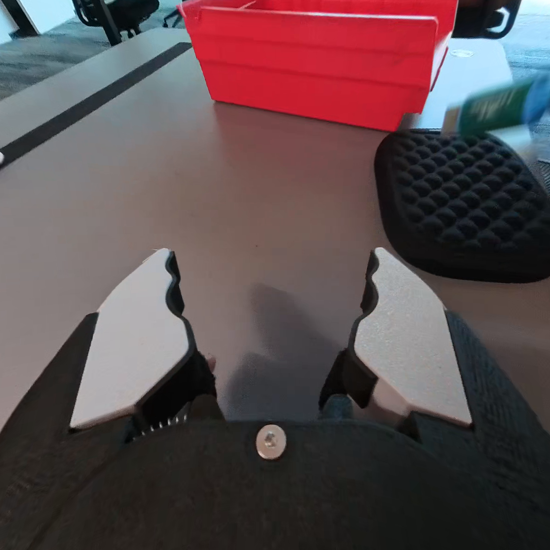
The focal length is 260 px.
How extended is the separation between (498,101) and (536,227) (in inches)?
3.85

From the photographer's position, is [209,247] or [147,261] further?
[209,247]

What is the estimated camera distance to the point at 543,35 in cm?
228.3

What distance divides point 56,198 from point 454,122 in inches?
15.31

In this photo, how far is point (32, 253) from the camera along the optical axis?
22.3 centimetres

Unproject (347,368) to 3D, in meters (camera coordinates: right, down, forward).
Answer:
(0.021, 0.027, 0.077)

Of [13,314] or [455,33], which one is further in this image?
[455,33]

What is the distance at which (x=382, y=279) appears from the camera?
99 mm

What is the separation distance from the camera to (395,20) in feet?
0.696

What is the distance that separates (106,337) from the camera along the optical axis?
0.251ft

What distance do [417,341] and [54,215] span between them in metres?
0.322

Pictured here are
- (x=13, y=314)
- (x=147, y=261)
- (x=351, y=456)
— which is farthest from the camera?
(x=13, y=314)

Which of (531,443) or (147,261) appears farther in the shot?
(147,261)

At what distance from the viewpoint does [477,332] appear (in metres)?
0.167

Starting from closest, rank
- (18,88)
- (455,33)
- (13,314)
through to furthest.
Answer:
(13,314) < (455,33) < (18,88)

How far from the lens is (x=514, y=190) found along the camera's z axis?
206 mm

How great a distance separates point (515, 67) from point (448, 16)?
2.690 metres

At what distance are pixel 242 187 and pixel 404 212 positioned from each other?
153 mm

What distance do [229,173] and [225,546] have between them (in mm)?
281

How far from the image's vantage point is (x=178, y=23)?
2992 mm

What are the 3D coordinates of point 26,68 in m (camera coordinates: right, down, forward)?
(-2.551, -2.122, 2.543)

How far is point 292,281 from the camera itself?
0.195m

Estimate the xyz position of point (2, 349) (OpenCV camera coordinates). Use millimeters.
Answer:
(-185, 50, 177)
